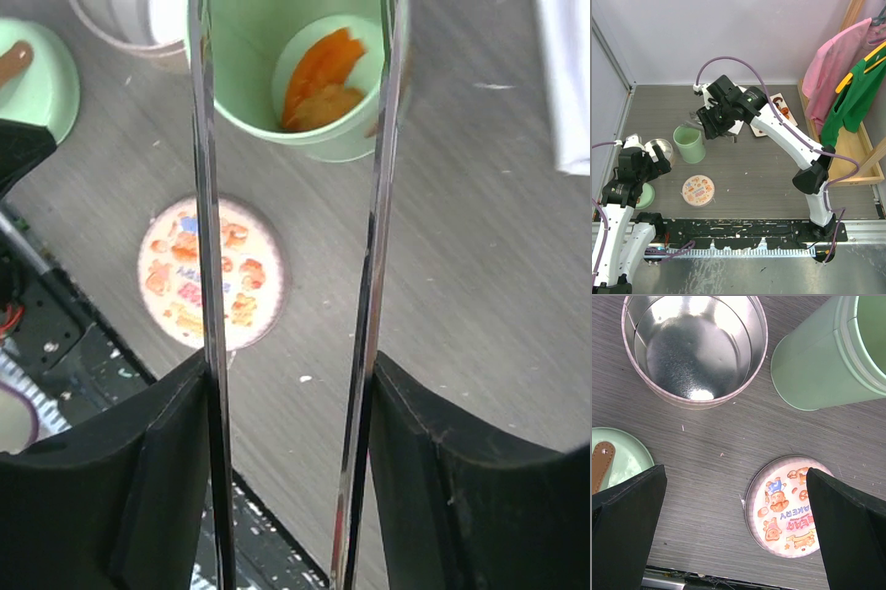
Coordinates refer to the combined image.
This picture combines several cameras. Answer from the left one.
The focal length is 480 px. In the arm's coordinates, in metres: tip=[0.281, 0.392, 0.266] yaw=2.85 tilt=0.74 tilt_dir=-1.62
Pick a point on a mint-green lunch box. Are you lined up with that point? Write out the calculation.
Mint-green lunch box: at (342, 133)
Going straight down, the gripper lands at: (362, 275)
Offset right in the image ≈ 0.000 m
Offset up in the image ≈ 0.086 m
Image right, in the arm's axes = (cos(yaw), sin(yaw)) = (cos(2.85), sin(2.85)) = (-0.958, 0.287)
Image up, in the arm's axes = (-sin(yaw), cos(yaw)) = (-0.287, -0.958)
Move = offset right × image right + offset up × image up = 0.000 × (-0.958, 0.287) + 0.086 × (-0.287, -0.958) = (-0.025, -0.082) m
Target = tip + move = (0.281, 0.392) + (-0.025, -0.082) = (0.256, 0.310) m
Distance to move = √((-0.025)² + (-0.082)²) = 0.086 m
Lined up (within 0.02 m)? 0.086 ≥ 0.02, so no
